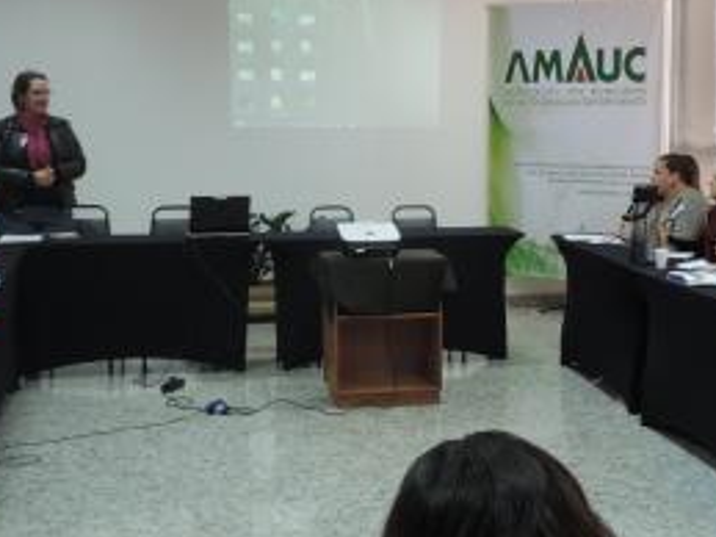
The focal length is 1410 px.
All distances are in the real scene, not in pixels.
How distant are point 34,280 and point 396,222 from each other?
2.30m

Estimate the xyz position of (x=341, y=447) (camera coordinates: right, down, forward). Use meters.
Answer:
(-0.07, 0.79, 6.25)

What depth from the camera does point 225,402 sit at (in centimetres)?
710

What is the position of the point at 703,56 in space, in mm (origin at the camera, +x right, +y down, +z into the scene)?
(2519, -1541, 10191)

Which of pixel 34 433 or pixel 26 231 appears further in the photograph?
pixel 26 231

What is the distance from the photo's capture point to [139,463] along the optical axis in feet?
19.6

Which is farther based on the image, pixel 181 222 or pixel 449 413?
pixel 181 222

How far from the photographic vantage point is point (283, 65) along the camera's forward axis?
1053 cm

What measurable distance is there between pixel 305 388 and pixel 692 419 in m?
2.35

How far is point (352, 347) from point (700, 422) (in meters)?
2.12

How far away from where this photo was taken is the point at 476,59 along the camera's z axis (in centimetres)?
1085

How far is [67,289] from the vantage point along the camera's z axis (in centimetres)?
770

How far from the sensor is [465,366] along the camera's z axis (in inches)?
320

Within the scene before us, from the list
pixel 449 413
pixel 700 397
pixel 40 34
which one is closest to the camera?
pixel 700 397

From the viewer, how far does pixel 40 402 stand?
7236mm

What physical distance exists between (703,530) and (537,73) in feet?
19.5

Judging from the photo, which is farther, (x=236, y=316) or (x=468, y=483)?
(x=236, y=316)

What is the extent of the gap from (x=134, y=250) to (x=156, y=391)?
0.78 metres

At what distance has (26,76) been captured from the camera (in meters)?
8.21

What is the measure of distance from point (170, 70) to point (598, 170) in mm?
3153

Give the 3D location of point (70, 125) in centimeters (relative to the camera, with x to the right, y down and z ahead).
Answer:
(-182, -90, 929)

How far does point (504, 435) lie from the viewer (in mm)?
1341

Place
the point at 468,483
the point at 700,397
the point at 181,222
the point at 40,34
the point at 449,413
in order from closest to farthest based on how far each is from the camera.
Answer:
the point at 468,483 → the point at 700,397 → the point at 449,413 → the point at 181,222 → the point at 40,34
